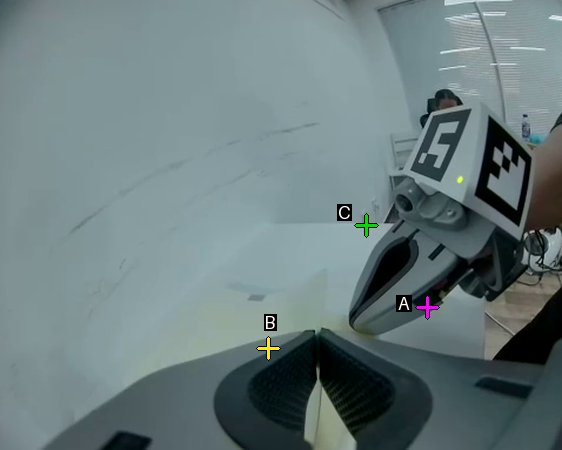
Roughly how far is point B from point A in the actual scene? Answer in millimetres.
113 millimetres
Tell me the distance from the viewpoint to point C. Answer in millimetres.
414 millimetres
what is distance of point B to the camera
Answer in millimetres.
81 millimetres
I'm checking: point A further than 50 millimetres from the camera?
Yes
